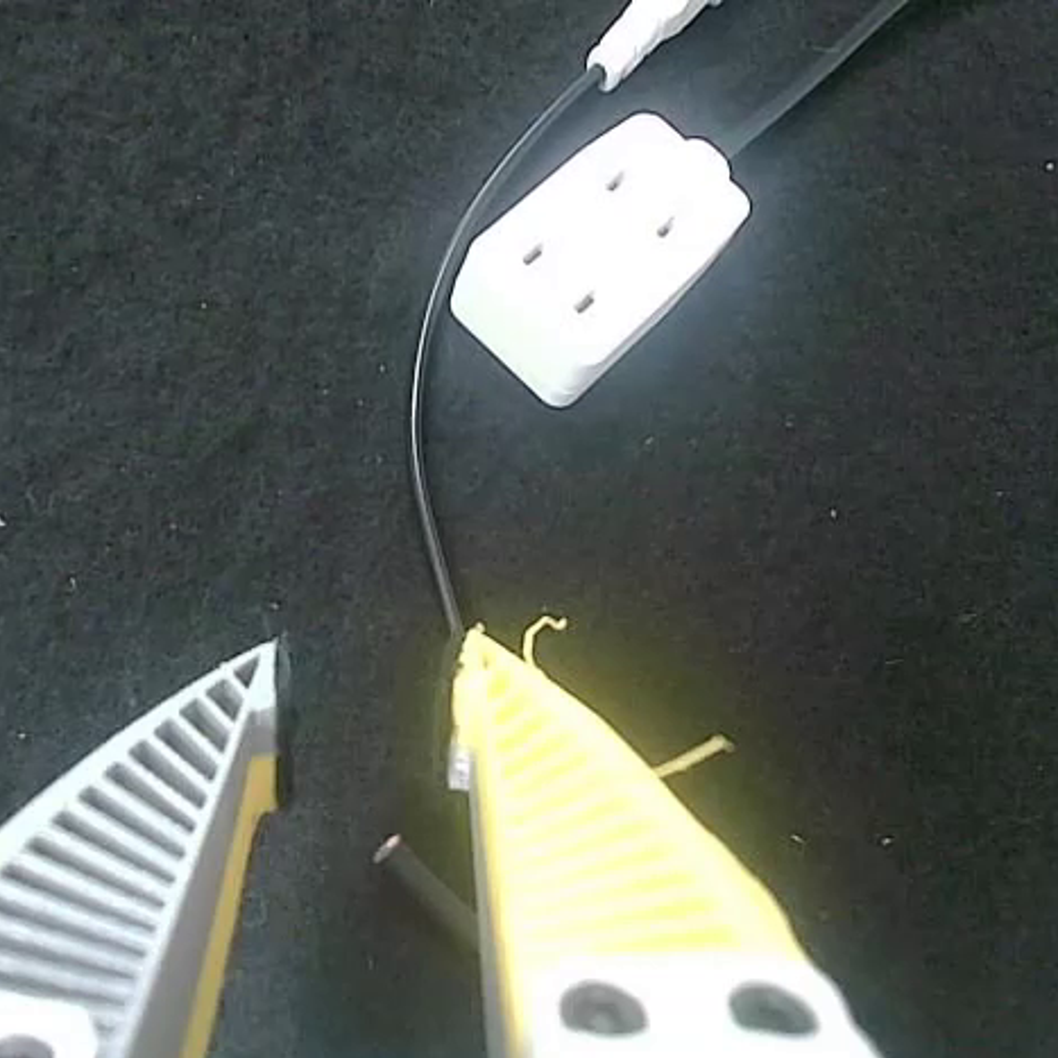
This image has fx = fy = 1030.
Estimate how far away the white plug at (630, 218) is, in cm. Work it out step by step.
Actual span ≈ 5.2 cm
Opposite edges: (492, 352), (707, 144)
Span in pixels = sqrt((707 - 492)^2 + (352 - 144)^2) = 299 px
Distance from the camera = focal length * actual span / span in pixels = 1030 * 5.2 / 299 = 17.9 cm
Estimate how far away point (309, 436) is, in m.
0.175
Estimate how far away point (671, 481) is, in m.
0.180
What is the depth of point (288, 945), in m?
0.151
